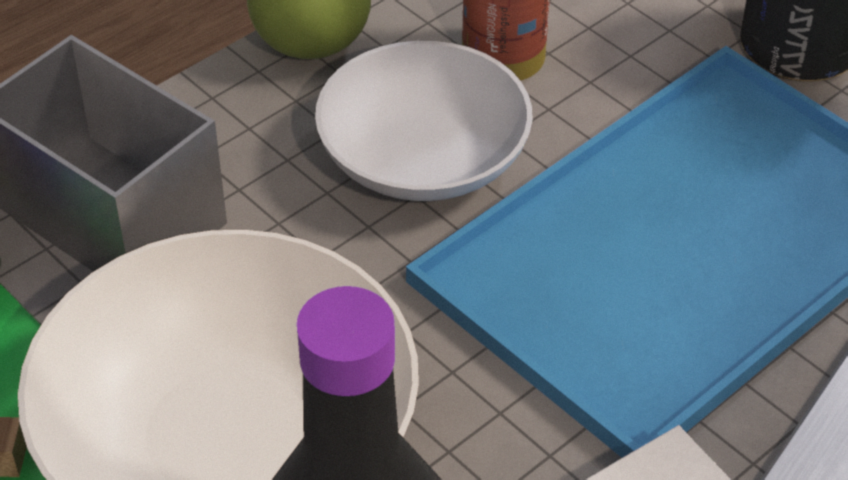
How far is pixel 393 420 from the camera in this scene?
1.825 feet

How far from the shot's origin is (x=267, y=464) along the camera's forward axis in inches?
33.58

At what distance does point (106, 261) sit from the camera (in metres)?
0.925

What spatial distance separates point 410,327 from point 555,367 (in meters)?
0.081

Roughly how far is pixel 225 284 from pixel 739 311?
0.273m

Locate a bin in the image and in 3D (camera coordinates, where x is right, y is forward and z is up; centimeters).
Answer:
(110, 148), at (-18.2, 100.2, 5.3)

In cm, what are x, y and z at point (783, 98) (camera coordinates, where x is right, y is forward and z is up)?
(21.5, 103.2, 8.4)

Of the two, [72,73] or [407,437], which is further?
[72,73]

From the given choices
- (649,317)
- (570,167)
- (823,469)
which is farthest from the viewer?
(570,167)

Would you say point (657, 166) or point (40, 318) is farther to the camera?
point (657, 166)

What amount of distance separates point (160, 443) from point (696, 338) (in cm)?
28.3

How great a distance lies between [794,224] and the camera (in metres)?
0.965

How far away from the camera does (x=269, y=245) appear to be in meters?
0.898

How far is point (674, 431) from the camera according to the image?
0.819m

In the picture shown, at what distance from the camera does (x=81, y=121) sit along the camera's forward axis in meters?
0.996

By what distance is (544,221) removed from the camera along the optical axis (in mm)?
966

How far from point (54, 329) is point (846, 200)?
444mm

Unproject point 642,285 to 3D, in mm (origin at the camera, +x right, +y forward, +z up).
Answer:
(118, 934, -25)
